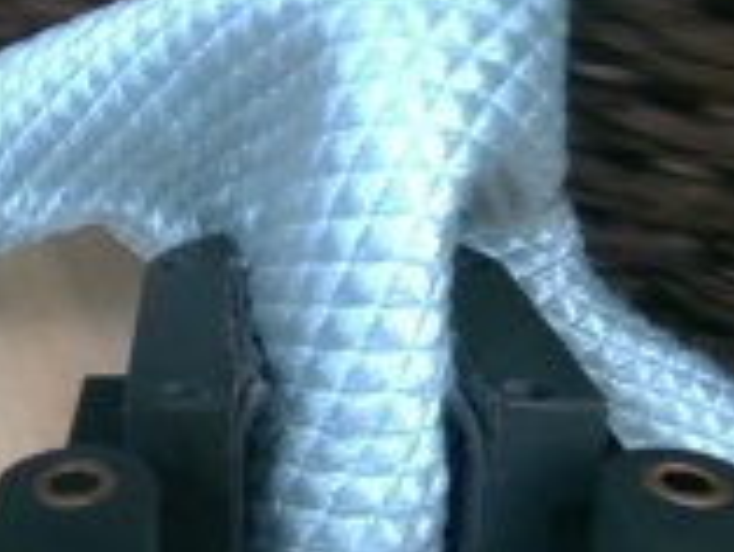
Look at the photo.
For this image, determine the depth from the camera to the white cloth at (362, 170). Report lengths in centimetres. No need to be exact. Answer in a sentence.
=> In this image, the depth of the white cloth at (362, 170) is roughly 8 cm.
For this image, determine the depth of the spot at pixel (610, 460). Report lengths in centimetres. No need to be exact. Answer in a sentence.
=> In this image, the depth of the spot at pixel (610, 460) is roughly 8 cm.
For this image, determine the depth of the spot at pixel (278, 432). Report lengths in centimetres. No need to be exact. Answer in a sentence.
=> In this image, the depth of the spot at pixel (278, 432) is roughly 8 cm.
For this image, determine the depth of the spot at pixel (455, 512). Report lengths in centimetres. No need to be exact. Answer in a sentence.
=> In this image, the depth of the spot at pixel (455, 512) is roughly 8 cm.
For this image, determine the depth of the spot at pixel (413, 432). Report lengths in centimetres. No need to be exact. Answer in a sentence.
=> In this image, the depth of the spot at pixel (413, 432) is roughly 8 cm.
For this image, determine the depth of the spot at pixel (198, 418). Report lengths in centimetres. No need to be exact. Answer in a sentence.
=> In this image, the depth of the spot at pixel (198, 418) is roughly 7 cm.
